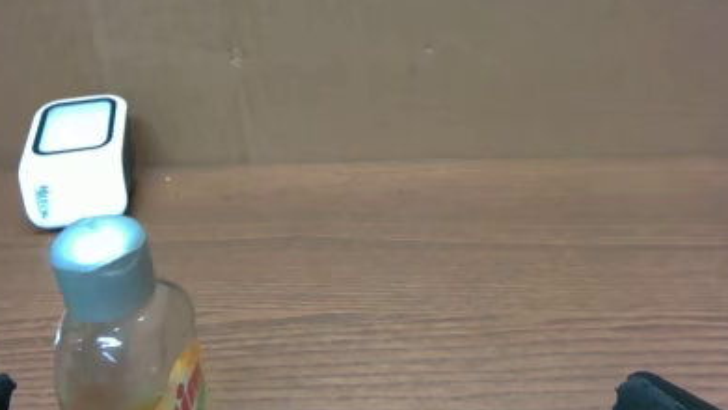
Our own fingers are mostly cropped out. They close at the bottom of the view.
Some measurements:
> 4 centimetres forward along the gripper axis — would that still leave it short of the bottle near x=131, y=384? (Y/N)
Y
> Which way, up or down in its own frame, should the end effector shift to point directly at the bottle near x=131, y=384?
down
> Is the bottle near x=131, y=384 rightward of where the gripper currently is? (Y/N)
N
